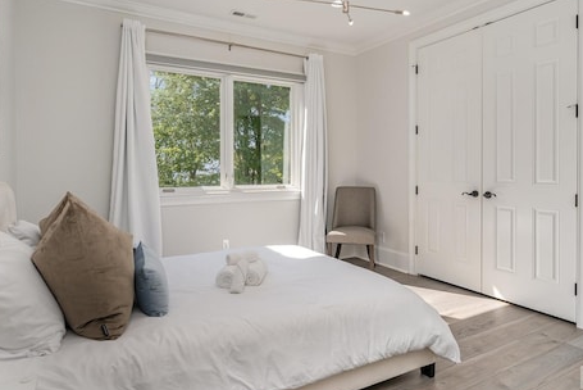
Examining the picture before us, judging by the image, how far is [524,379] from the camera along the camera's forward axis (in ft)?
6.92

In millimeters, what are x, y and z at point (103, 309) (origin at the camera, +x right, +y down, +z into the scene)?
(-715, 430, 1498)

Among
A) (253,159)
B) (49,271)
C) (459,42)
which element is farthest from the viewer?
(253,159)

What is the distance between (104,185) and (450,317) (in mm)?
3098

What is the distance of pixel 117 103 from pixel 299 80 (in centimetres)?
193

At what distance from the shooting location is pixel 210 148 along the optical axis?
3.97 m

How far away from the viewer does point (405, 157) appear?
159 inches

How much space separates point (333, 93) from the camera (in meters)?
4.56

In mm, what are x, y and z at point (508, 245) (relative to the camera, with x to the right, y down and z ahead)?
(1810, 413, 3146)

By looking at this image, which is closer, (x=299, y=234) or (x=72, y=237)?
(x=72, y=237)

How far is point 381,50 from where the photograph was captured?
4265mm

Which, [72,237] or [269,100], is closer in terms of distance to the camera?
[72,237]

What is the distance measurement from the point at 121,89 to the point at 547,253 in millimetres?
3746

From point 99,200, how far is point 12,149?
2.48 ft

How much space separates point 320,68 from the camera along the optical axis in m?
4.31

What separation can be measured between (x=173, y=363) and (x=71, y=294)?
466mm

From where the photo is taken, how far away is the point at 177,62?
3.61 m

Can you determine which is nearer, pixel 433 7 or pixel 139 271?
pixel 139 271

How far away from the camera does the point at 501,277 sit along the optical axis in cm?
322

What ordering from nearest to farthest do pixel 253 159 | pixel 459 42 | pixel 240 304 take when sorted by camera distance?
pixel 240 304
pixel 459 42
pixel 253 159

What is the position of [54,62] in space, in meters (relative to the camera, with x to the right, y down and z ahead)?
(-1.98, -1.12, 3.15)

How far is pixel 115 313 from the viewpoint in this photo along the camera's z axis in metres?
1.52

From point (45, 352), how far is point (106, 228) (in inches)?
18.6
